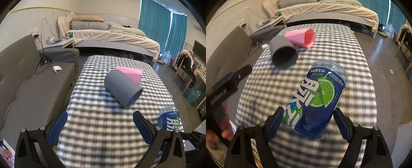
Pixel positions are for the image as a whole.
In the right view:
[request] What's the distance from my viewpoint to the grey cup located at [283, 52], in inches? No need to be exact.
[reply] 9 inches, roughly.
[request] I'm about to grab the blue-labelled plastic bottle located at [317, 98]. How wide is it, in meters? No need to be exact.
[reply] It's about 0.06 meters across.
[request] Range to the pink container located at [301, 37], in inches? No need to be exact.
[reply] I'd estimate 8 inches.
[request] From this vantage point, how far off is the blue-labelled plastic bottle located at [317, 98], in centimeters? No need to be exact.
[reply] The depth is 9 centimeters.
